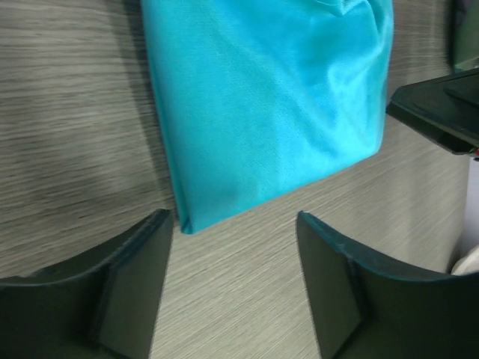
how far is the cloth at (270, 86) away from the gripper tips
Estimated at 77 mm.
